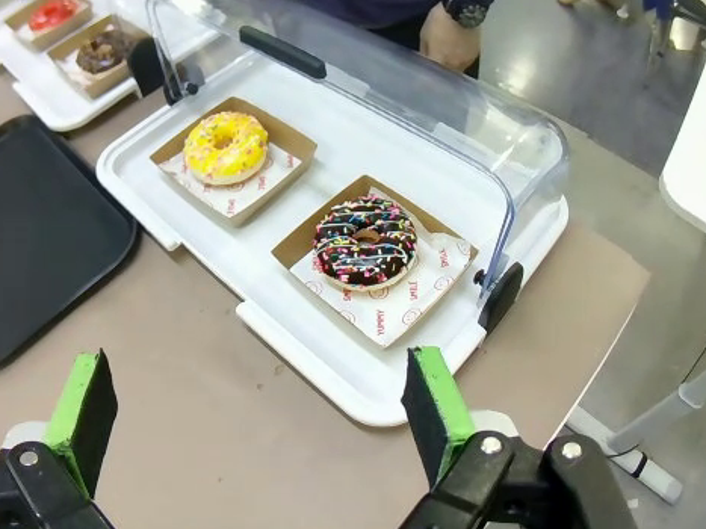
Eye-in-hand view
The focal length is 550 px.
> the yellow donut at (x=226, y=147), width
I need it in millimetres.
I'd estimate 95 millimetres.
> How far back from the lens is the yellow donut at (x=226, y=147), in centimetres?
59.1 centimetres, roughly.
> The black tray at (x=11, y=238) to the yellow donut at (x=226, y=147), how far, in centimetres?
It comes to 28.1 centimetres.
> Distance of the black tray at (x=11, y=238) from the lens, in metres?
Estimated at 0.588 metres.
